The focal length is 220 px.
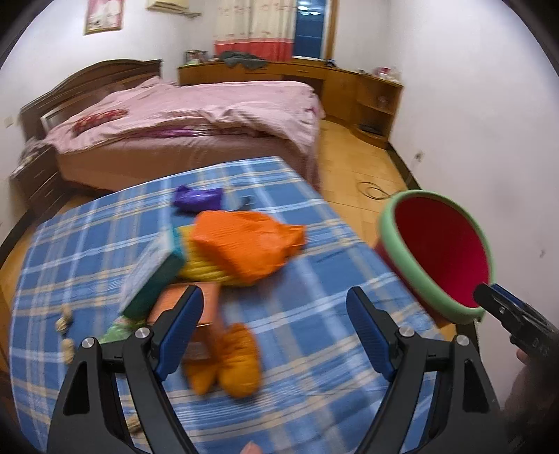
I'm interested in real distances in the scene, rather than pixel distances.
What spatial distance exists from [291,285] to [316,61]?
11.379 ft

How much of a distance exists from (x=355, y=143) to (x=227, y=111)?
182.6cm

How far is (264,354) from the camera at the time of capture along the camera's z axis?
6.33 inches

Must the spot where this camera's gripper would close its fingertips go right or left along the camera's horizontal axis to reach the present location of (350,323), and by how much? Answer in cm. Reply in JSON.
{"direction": "right", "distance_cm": 7.1}

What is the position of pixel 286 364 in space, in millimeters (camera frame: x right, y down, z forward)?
(8, 111, 155)

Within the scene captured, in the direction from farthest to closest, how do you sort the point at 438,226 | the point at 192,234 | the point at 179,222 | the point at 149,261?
the point at 438,226
the point at 179,222
the point at 192,234
the point at 149,261

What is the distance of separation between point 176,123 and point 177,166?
199 mm

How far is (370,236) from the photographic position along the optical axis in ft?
3.550

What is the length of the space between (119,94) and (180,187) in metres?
2.300

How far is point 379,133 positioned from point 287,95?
1564 mm

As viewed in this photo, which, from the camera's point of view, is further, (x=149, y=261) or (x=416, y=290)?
(x=416, y=290)

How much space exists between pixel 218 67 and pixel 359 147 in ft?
7.712

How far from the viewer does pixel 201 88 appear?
64.72 inches

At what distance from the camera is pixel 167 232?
172mm

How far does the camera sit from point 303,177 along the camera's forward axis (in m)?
0.810

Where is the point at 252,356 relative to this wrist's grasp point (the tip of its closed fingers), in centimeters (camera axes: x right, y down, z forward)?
(-1.8, 5.6, 0.6)

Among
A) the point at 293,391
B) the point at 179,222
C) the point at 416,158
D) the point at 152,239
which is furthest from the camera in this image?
the point at 416,158

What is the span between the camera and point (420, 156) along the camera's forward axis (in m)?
1.323

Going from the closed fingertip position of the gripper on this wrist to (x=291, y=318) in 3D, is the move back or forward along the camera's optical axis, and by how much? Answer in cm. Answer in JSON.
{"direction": "forward", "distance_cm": 5.7}

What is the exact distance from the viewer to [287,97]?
110.0 cm

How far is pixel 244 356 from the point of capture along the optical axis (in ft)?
0.447

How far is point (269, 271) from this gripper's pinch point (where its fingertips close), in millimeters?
70

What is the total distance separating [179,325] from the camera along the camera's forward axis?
8.2 cm

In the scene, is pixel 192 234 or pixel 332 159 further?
pixel 332 159

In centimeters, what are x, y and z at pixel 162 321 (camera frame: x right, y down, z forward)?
(-5.0, 3.9, 7.8)

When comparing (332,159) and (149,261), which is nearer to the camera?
(149,261)

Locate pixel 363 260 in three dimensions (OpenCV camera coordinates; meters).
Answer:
(0.104, 0.035, 0.241)
